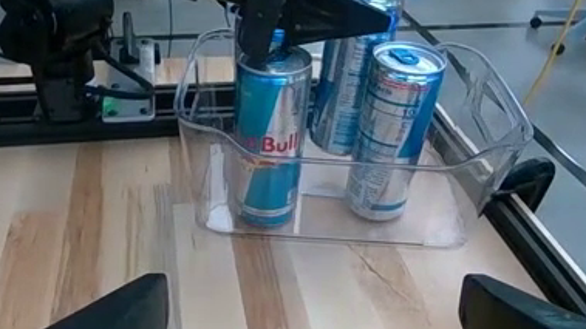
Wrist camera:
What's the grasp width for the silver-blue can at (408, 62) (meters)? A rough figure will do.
0.05 meters

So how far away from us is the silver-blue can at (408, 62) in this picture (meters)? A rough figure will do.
0.35 meters

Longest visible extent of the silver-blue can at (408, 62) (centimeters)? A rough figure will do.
14 centimeters

